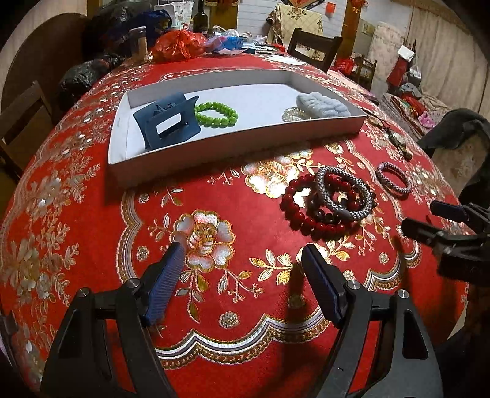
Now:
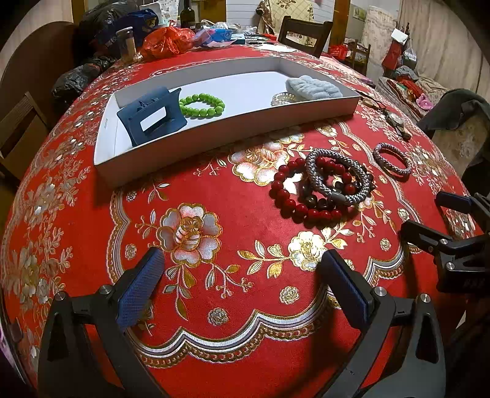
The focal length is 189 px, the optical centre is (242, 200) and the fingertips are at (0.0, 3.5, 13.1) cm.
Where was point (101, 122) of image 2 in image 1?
[113, 121]
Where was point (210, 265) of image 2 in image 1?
[223, 271]
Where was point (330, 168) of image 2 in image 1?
[336, 185]
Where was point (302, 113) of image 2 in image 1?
[312, 130]
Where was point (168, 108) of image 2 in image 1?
[183, 114]
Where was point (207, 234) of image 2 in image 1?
[220, 241]
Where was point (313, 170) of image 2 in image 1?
[322, 186]
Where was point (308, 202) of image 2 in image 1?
[316, 216]
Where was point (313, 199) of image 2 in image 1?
[320, 213]
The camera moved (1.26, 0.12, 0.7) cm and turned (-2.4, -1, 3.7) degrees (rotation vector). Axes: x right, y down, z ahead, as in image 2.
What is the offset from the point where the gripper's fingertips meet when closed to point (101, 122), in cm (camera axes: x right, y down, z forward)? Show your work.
Same point in image 1: (113, 121)
Lens distortion: too large to triangulate
Depth ≈ 16.1 cm
Right of the camera ≈ -16.4 cm
Down from the camera ≈ -9.0 cm
From the fingertips = (right, down, depth) - fingertips = (-16.4, -9.0, 16.1) - (0.0, 3.5, 13.1) = (-16.4, -12.5, 3.0) cm
Between the fingers? no
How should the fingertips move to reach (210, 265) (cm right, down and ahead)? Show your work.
Same point in image 1: (223, 271)
Lens distortion: small
Without the rotation = (223, 271) rotated by (2.4, 1, -3.7) degrees = (231, 263)
Shift in x = 231 - 210 = 21 px
Pixels from centre = 231 - 242 = -11 px
Depth = (focal length * move right - pixels from centre * move ahead) / shift = (189 * 1.26 - (-11) * 0.7) / 21 = (238.14 - (-7.7)) / 21 = 245.84 / 21 = 11.7 cm
Right of the camera ≈ -2.1 cm
Down from the camera ≈ 4.3 cm
From the fingertips = (right, down, depth) - fingertips = (-2.1, 4.3, 11.7) - (0.0, 3.5, 13.1) = (-2.1, 0.8, -1.4) cm
Between the fingers? maybe
